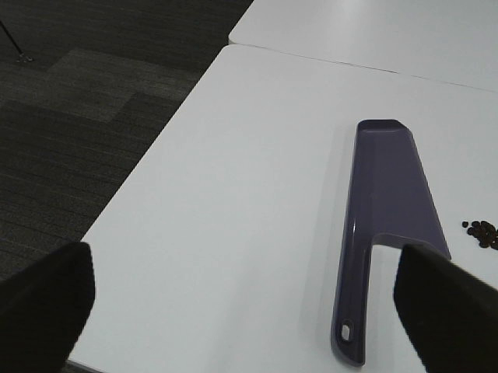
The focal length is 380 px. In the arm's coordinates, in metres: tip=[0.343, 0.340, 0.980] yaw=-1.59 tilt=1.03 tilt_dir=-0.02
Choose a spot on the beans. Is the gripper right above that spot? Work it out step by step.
Beans: pixel (482, 231)
Going straight down, the gripper lands: below the picture
Offset right in the picture ≈ 0.273 m
Offset up in the picture ≈ 0.165 m
Picture right, in the arm's axes = (cos(yaw), sin(yaw)) = (cos(-1.59), sin(-1.59)) = (-0.019, -1.000)
Picture up, in the arm's axes = (-sin(yaw), cos(yaw)) = (1.000, -0.019)
Move = offset right × picture right + offset up × picture up = 0.273 × (-0.019, -1.000) + 0.165 × (1.000, -0.019) = (0.160, -0.276) m
Goal = tip + move = (0.343, 0.340) + (0.160, -0.276) = (0.503, 0.064) m
Distance to move = √(0.160² + (-0.276)²) = 0.319 m
Lined up (within 0.02 m)? 0.319 ≥ 0.02, so no
